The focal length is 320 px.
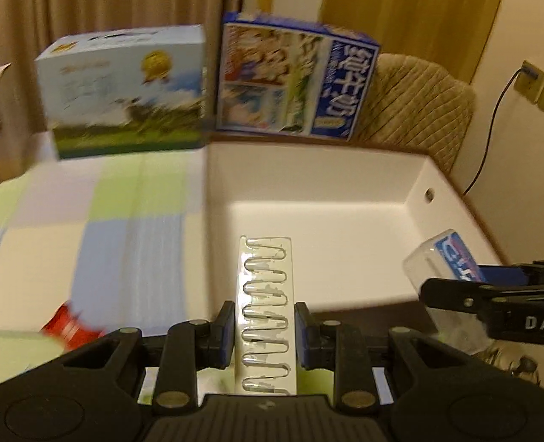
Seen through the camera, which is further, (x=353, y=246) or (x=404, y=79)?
(x=404, y=79)

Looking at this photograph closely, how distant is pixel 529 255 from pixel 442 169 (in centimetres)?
47.1

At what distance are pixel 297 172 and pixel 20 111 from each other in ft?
1.74

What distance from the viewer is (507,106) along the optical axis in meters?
0.63

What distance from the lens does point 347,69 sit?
52.2 centimetres

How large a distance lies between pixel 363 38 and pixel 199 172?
0.39 metres

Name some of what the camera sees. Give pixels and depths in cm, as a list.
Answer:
- floss case (447, 260): 18.6 cm
- checked tablecloth (61, 234): 37.4 cm
- blue milk carton (296, 81): 53.7 cm
- red packet (70, 330): 26.8 cm
- open white-lined box (317, 183): 46.2 cm
- sky-and-grass carton (126, 89): 43.0 cm

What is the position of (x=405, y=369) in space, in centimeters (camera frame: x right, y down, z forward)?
(3.5, 3.9, 7.2)

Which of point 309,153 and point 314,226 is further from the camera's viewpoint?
point 314,226

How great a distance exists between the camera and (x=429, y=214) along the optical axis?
0.46m

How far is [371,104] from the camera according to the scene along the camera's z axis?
638mm

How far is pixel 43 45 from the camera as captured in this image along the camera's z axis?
92.1cm

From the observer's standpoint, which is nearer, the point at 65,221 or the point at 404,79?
the point at 65,221

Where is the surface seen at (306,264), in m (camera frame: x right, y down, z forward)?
(0.045, 0.056, 0.408)

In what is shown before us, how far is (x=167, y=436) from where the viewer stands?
4.7cm

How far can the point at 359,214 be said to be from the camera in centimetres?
49.2

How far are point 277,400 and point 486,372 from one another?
53mm

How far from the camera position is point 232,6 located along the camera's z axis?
43.37 inches
